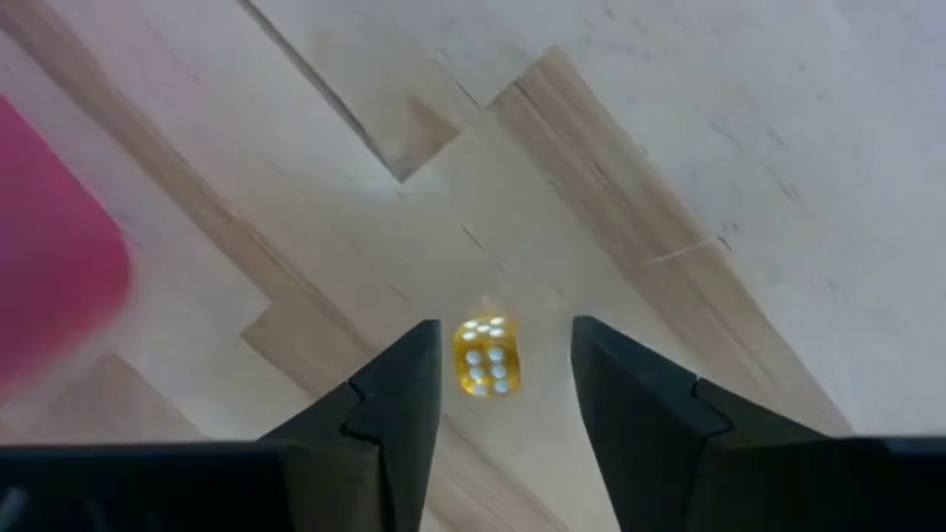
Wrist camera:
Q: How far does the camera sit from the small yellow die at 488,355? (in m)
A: 0.109
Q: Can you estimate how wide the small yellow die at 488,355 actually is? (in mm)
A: 15
